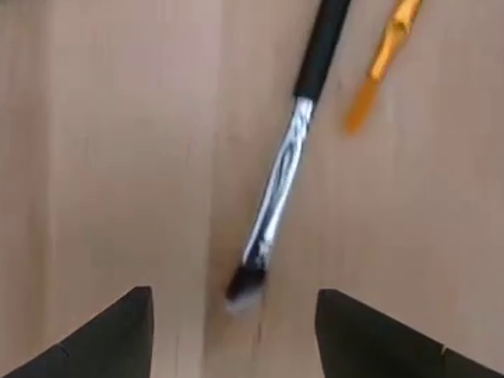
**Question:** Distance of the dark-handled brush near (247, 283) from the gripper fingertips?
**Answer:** 0.6 in

